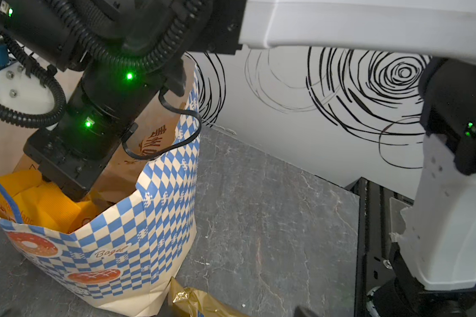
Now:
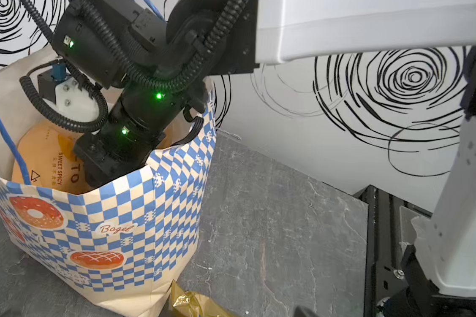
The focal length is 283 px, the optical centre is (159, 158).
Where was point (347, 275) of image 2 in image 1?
[339, 267]
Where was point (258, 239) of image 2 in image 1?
[253, 234]
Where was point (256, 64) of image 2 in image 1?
moved
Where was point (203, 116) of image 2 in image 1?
moved
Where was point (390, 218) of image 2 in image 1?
[381, 209]
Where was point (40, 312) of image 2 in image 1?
[44, 311]
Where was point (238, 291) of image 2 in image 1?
[235, 285]
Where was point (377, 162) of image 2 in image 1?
[368, 155]
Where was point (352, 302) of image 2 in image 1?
[344, 292]
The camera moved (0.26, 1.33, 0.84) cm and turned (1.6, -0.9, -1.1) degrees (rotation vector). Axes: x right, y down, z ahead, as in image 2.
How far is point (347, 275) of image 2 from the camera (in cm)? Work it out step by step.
In image 1: (339, 267)
Lens distortion: small, but non-square pixels can throw off triangulation
Estimated depth ≈ 48.0 cm
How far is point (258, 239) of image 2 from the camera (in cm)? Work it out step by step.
In image 1: (253, 234)
Lens distortion: small, but non-square pixels can throw off triangulation
Estimated depth ≈ 50.8 cm
